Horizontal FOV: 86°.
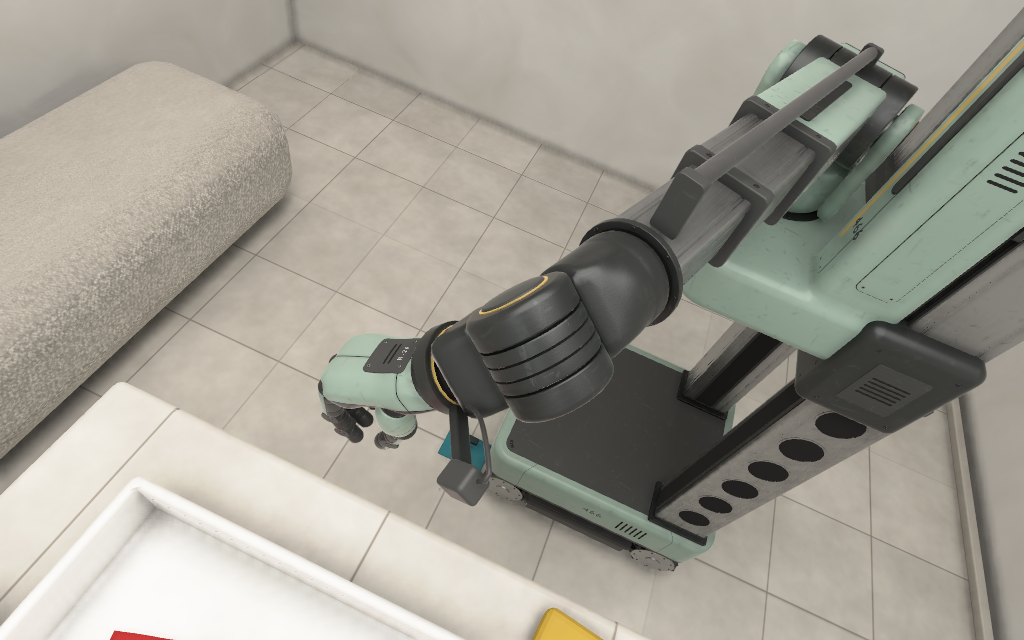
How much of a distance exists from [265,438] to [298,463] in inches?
4.57

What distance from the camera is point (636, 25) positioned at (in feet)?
6.404

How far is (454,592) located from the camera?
631mm

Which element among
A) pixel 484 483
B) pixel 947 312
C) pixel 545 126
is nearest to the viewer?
pixel 484 483

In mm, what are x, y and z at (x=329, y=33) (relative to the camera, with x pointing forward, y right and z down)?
(2452, -813, -1276)

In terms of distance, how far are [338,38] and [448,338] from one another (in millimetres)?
2567

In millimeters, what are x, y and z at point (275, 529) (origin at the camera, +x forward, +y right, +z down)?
(634, -272, 241)

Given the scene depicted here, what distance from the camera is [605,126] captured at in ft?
7.464

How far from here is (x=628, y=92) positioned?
7.008 feet

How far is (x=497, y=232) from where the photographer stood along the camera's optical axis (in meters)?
2.078

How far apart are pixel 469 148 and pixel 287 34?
3.331 ft

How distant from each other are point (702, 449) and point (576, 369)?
4.016 ft

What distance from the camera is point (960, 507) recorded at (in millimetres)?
1750

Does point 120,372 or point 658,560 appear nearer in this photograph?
point 658,560

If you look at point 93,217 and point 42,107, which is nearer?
point 93,217

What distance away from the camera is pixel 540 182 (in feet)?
7.528

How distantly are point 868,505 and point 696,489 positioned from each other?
3.181 ft

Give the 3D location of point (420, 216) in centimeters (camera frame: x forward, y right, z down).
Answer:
(205.0, -34.1, -38.5)

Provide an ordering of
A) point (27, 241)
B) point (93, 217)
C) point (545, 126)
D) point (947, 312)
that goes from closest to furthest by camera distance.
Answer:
1. point (947, 312)
2. point (27, 241)
3. point (93, 217)
4. point (545, 126)

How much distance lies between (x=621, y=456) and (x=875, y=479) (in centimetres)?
100.0

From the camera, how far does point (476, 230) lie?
2063mm

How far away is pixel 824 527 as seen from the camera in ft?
5.343

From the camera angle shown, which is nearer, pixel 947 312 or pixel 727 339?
pixel 947 312
